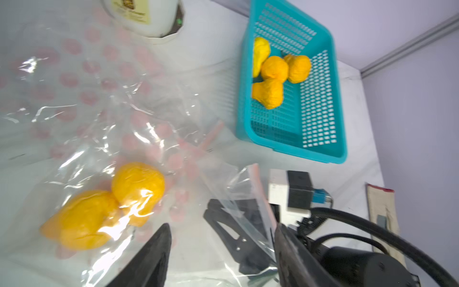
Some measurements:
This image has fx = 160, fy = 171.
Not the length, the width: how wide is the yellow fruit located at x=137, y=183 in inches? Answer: 2.7 inches
